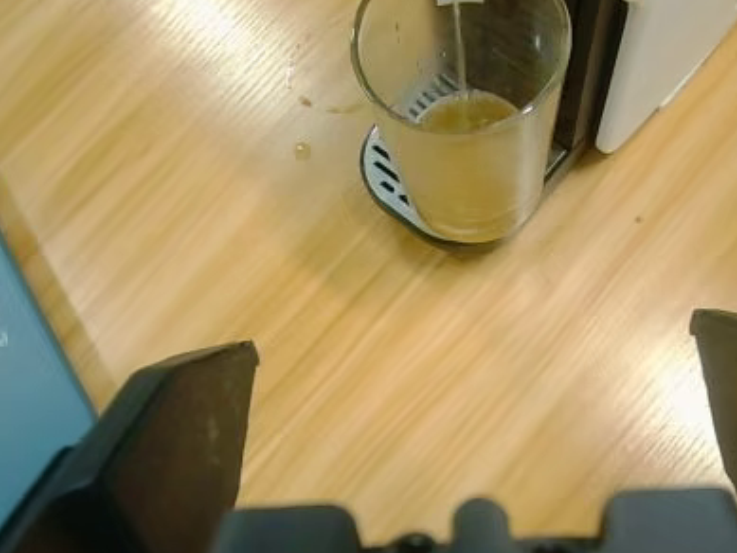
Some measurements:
A string stretched from point x=700, y=445 to point x=364, y=10 would measure two hundred twenty millimetres.
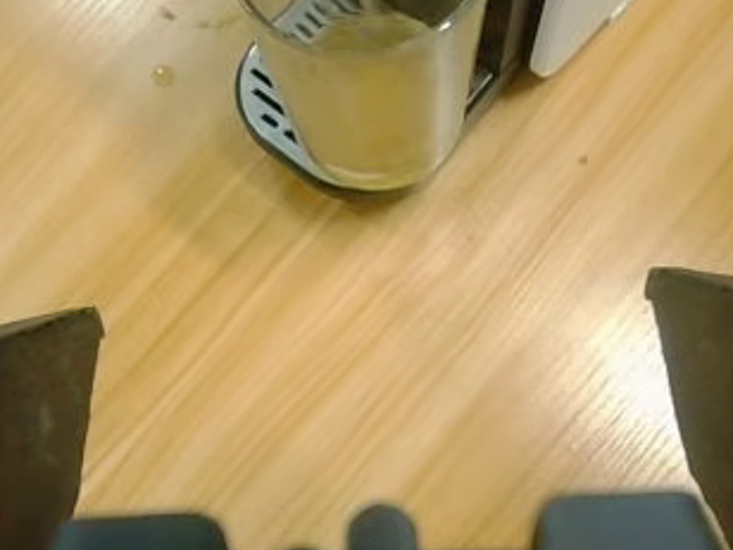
A string stretched from point x=693, y=291 to point x=731, y=82 would measure two hundred twenty-nine millimetres.
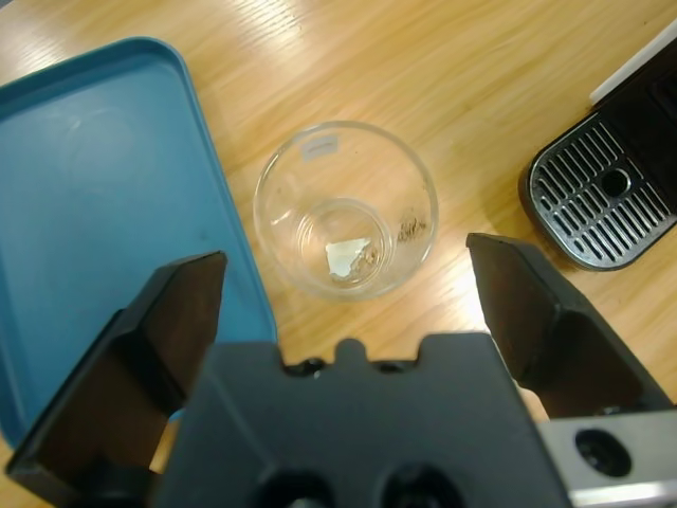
A string stretched from the blue tray at pixel x=106, y=201 to point x=179, y=389 would measure one hundred seventy-six millimetres.
